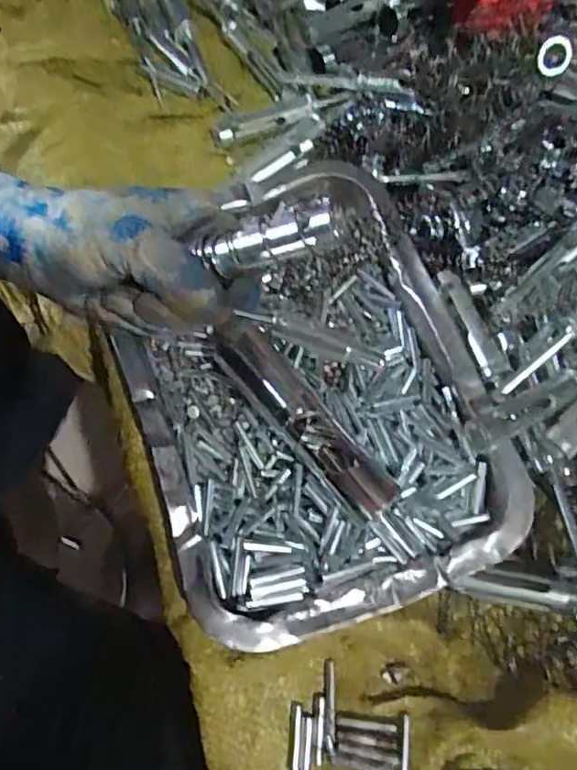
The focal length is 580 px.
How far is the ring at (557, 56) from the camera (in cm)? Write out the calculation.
Endpoints: (555, 35), (555, 77)
Actual size ≈ 2.3 cm
Apparent size = 77 − 35 = 42 px
Depth = focal length × actual size ÷ apparent size = 580 × 2.3 ÷ 42 = 31.8 cm
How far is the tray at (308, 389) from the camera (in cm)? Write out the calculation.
Endpoints: (244, 188), (436, 591)
Actual size ≈ 24.6 cm
Apparent size = √((436 − 244)² + (591 − 188)²) = 446 px
Depth = focal length × actual size ÷ apparent size = 580 × 24.6 ÷ 446 = 32.0 cm
